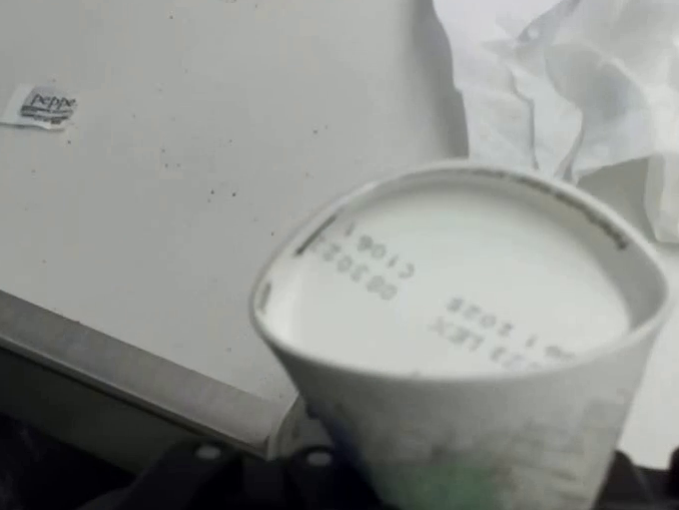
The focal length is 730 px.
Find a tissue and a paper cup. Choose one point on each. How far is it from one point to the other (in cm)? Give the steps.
Tissue: at (588, 90), depth ≈ 27.8 cm
Paper cup: at (463, 296), depth ≈ 12.3 cm
Difference across the image ≈ 12.2 cm
Depth difference = 27.8 − 12.3 = 15.5 cm
Distance = √(difference across the image² + depth difference²) = √(12.2² + 15.5²) = 19.7 cm
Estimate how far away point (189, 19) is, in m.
0.338
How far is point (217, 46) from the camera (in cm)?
32.9
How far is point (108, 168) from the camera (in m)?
0.289
